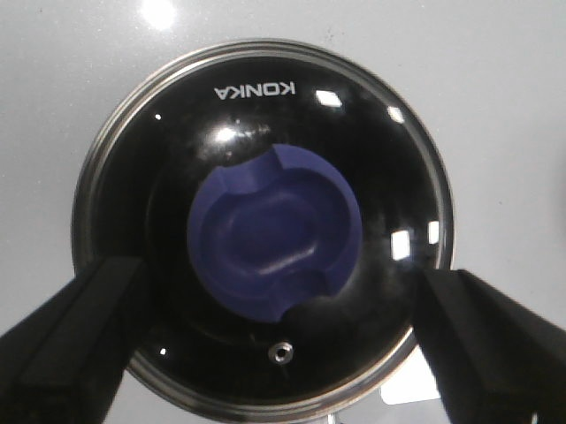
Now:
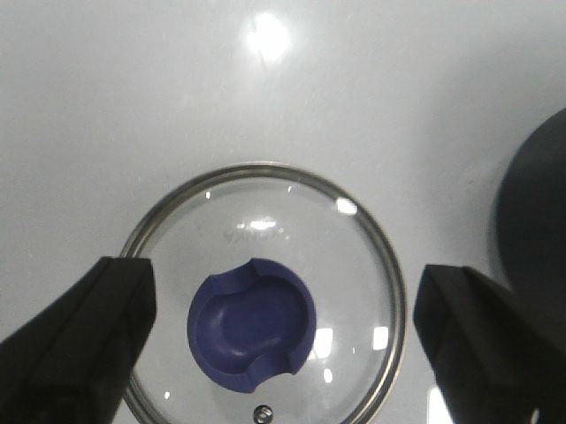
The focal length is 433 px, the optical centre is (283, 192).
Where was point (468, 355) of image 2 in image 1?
on the gripper
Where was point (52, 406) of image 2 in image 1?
on the gripper
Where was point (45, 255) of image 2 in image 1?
out of view
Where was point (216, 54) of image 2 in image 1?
out of view
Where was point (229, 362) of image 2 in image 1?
moved
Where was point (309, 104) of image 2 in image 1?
out of view
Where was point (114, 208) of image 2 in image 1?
out of view
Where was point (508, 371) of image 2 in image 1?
on the gripper
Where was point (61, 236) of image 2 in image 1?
out of view
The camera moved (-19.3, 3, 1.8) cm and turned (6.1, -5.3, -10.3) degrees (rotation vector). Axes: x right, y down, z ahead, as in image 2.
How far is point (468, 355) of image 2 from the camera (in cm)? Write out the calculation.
Match in image 1: it moves with the camera, so can't triangulate
Depth ≈ 8.0 cm
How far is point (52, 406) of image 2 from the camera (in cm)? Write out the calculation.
Match in image 1: it moves with the camera, so can't triangulate
Depth ≈ 6.7 cm
